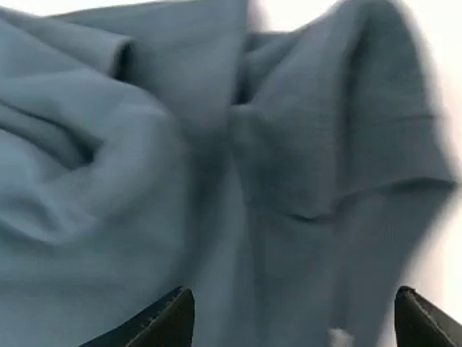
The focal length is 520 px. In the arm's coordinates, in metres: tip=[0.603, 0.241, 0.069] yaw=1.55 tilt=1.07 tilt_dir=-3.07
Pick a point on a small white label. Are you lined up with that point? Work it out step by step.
Small white label: at (339, 338)
Spot straight below the gripper: (320, 300)
Gap right in the picture ≈ 0.006 m
Gap up in the picture ≈ -0.014 m
Picture right, in the arm's axes = (cos(yaw), sin(yaw)) = (cos(1.55), sin(1.55)) = (0.021, 1.000)
Picture up, in the arm's axes = (-sin(yaw), cos(yaw)) = (-1.000, 0.021)
Move = gap right × picture right + gap up × picture up = 0.006 × (0.021, 1.000) + (-0.014) × (-1.000, 0.021) = (0.014, 0.006) m
New position = tip + move = (0.603, 0.241) + (0.014, 0.006) = (0.617, 0.247) m
Length of the move = √(0.014² + 0.006²) = 0.015 m
Lined up (within 0.02 m)? 0.015 < 0.02, so yes
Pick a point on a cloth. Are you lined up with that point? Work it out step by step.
Cloth: at (74, 166)
Spot straight below the gripper: (320, 300)
Gap right in the picture ≈ -0.078 m
Gap up in the picture ≈ 0.044 m
Picture right, in the arm's axes = (cos(yaw), sin(yaw)) = (cos(1.55), sin(1.55)) = (0.021, 1.000)
Picture up, in the arm's axes = (-sin(yaw), cos(yaw)) = (-1.000, 0.021)
Move = gap right × picture right + gap up × picture up = -0.078 × (0.021, 1.000) + 0.044 × (-1.000, 0.021) = (-0.046, -0.077) m
New position = tip + move = (0.603, 0.241) + (-0.046, -0.077) = (0.557, 0.164) m
Length of the move = √((-0.046)² + (-0.077)²) = 0.090 m
Lined up (within 0.02 m)? 0.090 ≥ 0.02, so no
